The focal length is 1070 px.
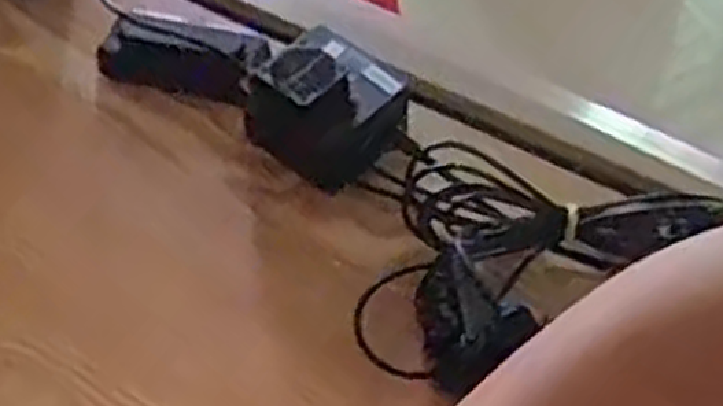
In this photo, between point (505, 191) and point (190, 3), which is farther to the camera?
point (190, 3)

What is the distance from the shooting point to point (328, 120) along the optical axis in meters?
0.613

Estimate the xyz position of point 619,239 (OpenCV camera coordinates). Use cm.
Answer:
(14.1, 2.0, 58.7)

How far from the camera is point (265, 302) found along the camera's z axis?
1.930 feet

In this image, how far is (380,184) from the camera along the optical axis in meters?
0.629

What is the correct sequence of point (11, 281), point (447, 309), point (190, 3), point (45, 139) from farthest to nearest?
1. point (190, 3)
2. point (45, 139)
3. point (11, 281)
4. point (447, 309)

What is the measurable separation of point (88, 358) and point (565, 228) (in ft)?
0.881

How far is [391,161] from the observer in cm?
62.2

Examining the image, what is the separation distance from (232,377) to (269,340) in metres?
0.030

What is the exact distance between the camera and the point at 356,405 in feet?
1.797

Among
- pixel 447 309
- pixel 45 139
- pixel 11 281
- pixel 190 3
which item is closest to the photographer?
pixel 447 309

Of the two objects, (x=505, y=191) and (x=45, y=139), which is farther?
(x=45, y=139)

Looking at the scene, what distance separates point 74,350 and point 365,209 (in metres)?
0.183

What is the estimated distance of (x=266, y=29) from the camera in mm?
741

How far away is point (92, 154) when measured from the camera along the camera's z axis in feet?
2.159

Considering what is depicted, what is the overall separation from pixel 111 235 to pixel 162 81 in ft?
0.388

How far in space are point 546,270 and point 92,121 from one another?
0.299 m

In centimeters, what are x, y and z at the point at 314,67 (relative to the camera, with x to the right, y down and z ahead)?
(-2.7, -7.7, 61.8)

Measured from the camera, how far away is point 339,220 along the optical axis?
2.048 feet

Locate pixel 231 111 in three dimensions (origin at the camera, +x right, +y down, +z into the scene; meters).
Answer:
(-0.082, -0.057, 0.671)

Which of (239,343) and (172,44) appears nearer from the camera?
(239,343)

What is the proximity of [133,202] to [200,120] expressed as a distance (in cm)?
7.5

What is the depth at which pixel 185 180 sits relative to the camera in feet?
2.110
